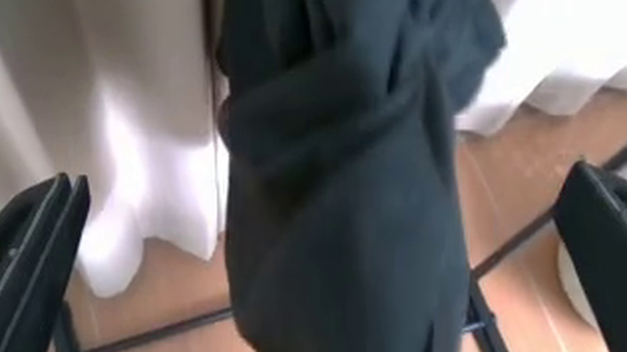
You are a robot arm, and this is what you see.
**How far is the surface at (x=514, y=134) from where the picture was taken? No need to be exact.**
approx. 1.4 meters

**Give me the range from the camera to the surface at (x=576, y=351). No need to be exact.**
approx. 1.3 meters

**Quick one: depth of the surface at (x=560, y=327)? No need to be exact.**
approx. 1.3 meters

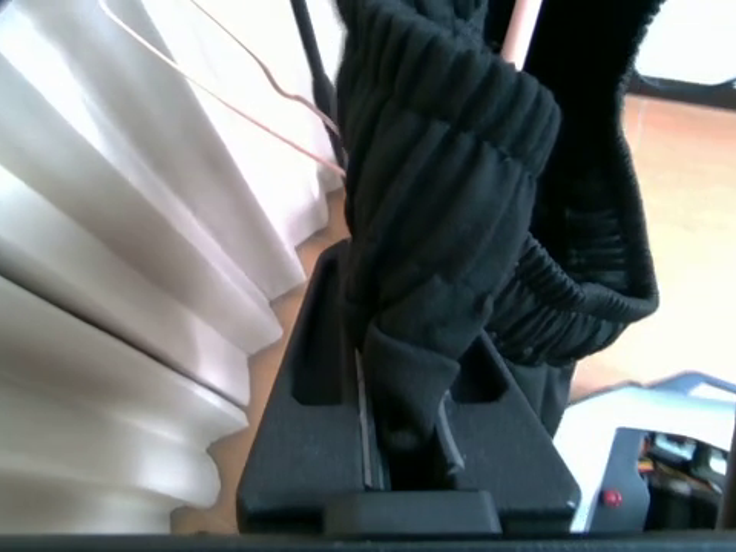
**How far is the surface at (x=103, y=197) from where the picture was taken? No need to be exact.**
approx. 0.7 meters

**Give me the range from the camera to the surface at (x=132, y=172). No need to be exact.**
approx. 0.8 meters

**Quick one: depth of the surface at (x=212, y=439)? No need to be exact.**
approx. 1.2 meters

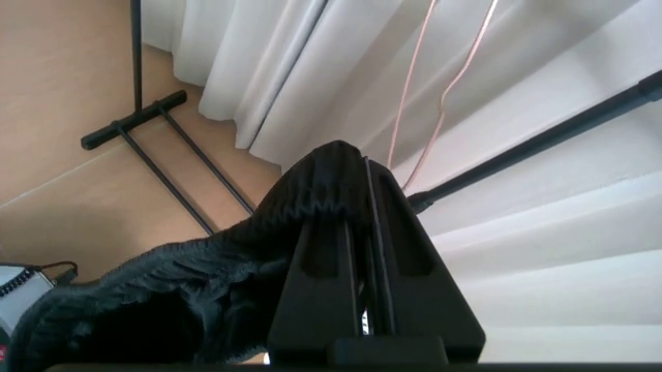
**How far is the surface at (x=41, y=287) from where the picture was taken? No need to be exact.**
approx. 0.7 meters

